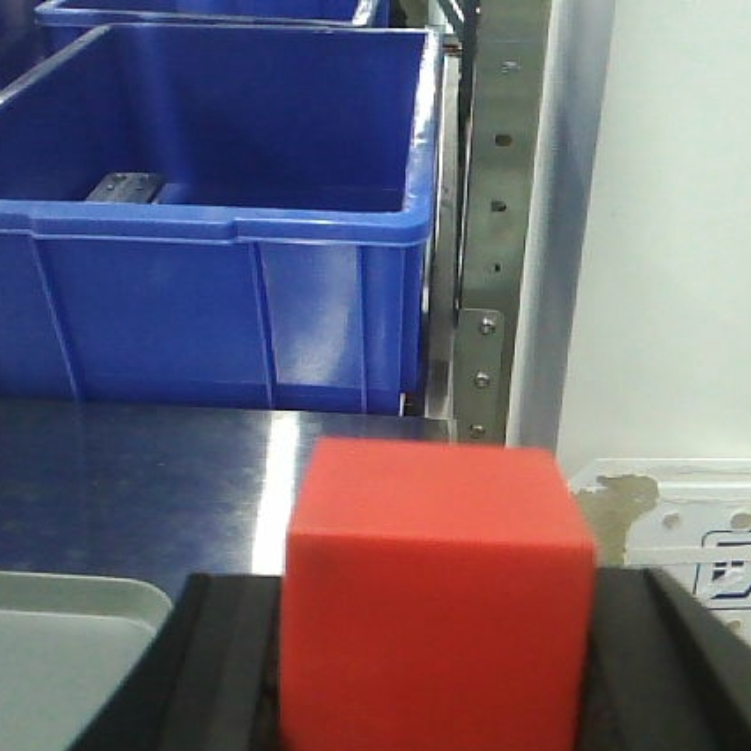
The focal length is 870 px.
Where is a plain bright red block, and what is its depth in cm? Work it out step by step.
Pixel: (438, 580)
Opposite edges: (283, 615), (586, 632)
Span in pixels = sqrt((586 - 283)**2 + (632 - 615)**2) = 303 px
Real span ~ 3.2 cm
Depth = focal length * real span / span in pixels = 870 * 3.2 / 303 = 9.2 cm
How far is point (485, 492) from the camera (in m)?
0.108
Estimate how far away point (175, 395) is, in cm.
59.1
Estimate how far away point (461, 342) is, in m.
0.671
